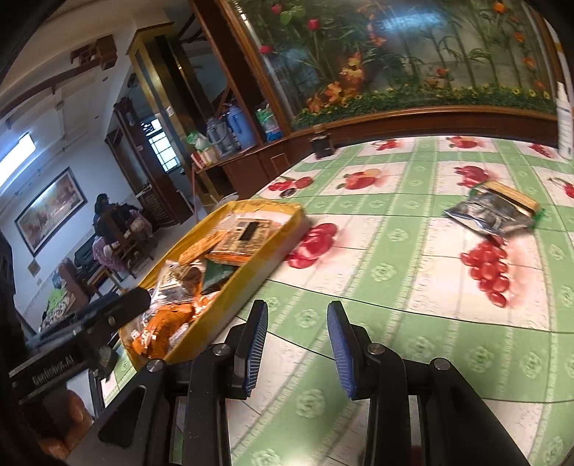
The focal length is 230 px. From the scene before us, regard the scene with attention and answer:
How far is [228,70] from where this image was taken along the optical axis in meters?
1.273

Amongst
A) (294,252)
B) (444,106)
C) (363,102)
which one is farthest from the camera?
(363,102)

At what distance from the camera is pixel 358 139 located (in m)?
1.175

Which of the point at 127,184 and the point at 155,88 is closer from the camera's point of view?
the point at 155,88

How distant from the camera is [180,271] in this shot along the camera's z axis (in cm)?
27.5

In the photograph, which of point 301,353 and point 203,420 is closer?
point 203,420

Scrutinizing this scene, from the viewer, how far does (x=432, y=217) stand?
23.1 centimetres

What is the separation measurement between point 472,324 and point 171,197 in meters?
3.966

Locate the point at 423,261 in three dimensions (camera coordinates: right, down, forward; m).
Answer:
(0.131, 0.025, 0.188)

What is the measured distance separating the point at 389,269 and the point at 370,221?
0.090 m

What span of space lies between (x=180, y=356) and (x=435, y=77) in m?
1.387

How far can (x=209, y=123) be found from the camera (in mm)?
1576

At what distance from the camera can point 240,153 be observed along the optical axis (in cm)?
154.6

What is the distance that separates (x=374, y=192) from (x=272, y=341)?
0.263 m

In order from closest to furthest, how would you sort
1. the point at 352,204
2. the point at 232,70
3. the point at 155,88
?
the point at 352,204, the point at 232,70, the point at 155,88

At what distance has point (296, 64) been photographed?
44.23 inches

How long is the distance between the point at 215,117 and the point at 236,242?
1.742 metres

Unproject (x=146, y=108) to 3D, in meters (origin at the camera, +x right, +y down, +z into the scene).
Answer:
(-2.661, -2.405, 3.204)

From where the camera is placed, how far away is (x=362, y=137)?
1.151m

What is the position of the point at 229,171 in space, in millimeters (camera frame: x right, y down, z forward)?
(-452, -493, 1716)

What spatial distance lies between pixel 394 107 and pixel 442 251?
1142mm

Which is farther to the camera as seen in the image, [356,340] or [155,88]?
[155,88]

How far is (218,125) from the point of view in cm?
156.4
